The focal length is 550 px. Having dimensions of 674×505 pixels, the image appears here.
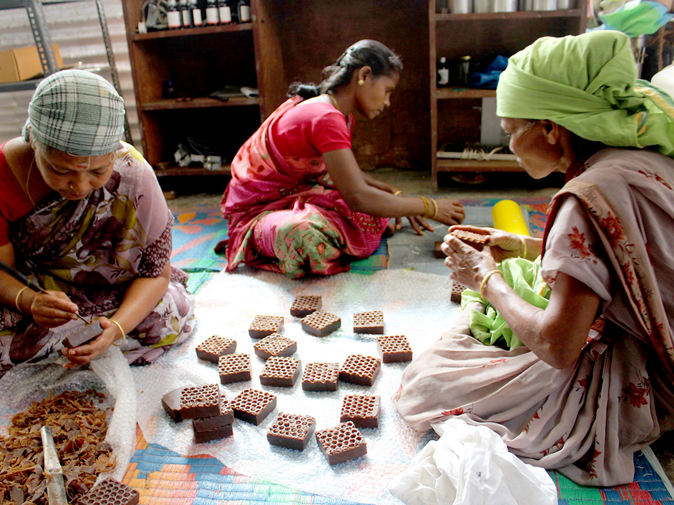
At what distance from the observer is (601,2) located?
3.87 m

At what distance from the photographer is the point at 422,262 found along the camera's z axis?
3.13 meters

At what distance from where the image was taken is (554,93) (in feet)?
4.85

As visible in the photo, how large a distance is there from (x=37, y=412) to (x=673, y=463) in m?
2.07

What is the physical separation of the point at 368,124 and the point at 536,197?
5.44 feet

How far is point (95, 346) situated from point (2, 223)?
1.82 feet

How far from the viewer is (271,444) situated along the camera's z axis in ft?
5.91

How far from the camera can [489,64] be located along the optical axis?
4478mm

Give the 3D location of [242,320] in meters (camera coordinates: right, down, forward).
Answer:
(-0.45, 0.33, 2.62)

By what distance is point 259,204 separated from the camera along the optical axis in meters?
3.24

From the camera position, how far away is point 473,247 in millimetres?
1965

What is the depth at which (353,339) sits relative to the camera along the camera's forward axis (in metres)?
2.42

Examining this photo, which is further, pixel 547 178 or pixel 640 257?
pixel 547 178

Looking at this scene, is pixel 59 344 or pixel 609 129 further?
pixel 59 344

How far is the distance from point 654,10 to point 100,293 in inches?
153

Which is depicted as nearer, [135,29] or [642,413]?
[642,413]

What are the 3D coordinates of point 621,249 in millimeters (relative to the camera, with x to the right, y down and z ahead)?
(718, -7, 1386)

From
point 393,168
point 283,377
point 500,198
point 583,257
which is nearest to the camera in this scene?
point 583,257

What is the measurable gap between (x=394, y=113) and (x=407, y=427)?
3.53 metres

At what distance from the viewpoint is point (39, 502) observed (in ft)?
5.04

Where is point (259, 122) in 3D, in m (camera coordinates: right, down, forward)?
(-0.70, -1.19, 4.96)

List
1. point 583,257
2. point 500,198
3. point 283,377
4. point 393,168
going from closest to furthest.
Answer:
point 583,257 → point 283,377 → point 500,198 → point 393,168

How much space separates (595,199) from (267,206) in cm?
212
